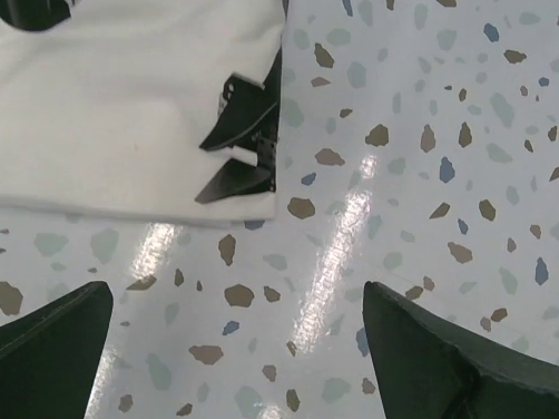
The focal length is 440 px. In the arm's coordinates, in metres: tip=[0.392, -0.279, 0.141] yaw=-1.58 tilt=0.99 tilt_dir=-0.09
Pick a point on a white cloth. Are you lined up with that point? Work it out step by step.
White cloth: at (87, 115)
Spot straight below the gripper: (216, 285)
Offset right in the image ≈ -0.082 m
Offset up in the image ≈ 0.104 m
Image right, in the arm's axes = (cos(yaw), sin(yaw)) = (cos(-1.58), sin(-1.58)) = (-0.009, -1.000)
Image up, in the arm's axes = (-sin(yaw), cos(yaw)) = (1.000, -0.009)
Move = offset right · image right + offset up · image up = -0.082 · (-0.009, -1.000) + 0.104 · (1.000, -0.009) = (0.105, 0.081) m
New position = tip + move = (0.392, -0.279) + (0.105, 0.081) = (0.497, -0.198) m
Distance to move = √(0.105² + 0.081²) = 0.133 m
Lined up (within 0.02 m)? 0.133 ≥ 0.02, so no
